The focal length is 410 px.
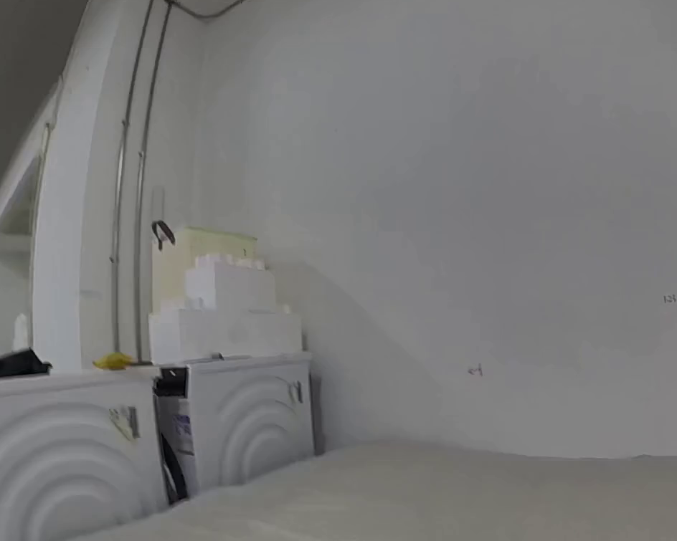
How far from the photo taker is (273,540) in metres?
0.599

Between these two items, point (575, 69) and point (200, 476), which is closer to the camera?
point (200, 476)

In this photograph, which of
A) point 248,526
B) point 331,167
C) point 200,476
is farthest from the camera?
point 331,167

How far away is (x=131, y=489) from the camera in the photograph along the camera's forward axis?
78.0cm

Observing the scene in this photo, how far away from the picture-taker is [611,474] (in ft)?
2.503

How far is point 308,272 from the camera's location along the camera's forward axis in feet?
5.571

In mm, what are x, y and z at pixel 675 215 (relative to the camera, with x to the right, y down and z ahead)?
(1015, -239, 974)

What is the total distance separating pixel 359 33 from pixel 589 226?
1331mm

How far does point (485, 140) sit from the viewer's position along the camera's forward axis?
1356 millimetres

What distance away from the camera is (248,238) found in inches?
65.15

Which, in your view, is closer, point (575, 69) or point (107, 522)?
point (107, 522)

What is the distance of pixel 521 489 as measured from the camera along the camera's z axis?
2.483 feet

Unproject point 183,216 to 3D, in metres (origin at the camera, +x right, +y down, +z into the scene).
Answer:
(-0.840, -0.321, 2.143)

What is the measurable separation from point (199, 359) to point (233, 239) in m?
0.607

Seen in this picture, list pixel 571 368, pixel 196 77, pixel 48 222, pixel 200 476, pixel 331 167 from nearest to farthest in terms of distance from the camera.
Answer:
pixel 200 476, pixel 571 368, pixel 331 167, pixel 48 222, pixel 196 77

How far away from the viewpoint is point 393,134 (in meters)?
1.565

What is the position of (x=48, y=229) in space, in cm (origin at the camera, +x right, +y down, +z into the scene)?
(-162.3, -32.5, 195.4)

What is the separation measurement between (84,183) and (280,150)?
0.936 m

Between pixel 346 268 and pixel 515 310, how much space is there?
0.666 m

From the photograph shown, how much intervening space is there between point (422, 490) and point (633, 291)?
864 millimetres

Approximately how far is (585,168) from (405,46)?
90.8cm

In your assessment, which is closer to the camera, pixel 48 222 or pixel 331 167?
pixel 331 167

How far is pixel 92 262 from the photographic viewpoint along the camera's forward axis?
1.670 m
